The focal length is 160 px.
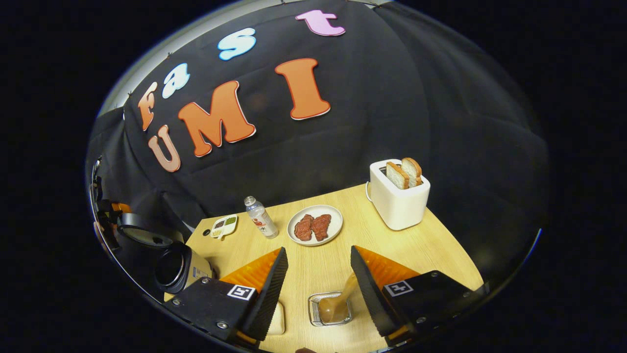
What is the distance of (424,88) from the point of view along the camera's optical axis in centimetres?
47.3

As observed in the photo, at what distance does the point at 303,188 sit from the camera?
756 mm

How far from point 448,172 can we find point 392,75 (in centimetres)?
57.4

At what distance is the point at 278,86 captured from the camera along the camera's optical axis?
50.7 centimetres

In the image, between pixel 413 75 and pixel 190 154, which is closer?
pixel 413 75

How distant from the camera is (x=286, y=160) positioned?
0.68 meters

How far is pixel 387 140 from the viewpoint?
638mm

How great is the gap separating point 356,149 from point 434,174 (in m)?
0.46

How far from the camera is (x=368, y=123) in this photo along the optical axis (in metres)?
0.60

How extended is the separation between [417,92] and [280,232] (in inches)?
35.81

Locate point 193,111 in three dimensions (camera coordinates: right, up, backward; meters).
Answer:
(-0.570, 0.360, -0.505)

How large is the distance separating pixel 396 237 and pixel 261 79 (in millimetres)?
788

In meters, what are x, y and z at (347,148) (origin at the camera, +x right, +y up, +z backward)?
(0.139, 0.151, -0.658)

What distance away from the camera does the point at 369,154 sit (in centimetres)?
67.4

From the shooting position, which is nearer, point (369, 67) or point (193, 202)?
point (369, 67)

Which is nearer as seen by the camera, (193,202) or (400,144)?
(400,144)

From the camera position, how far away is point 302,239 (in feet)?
1.58
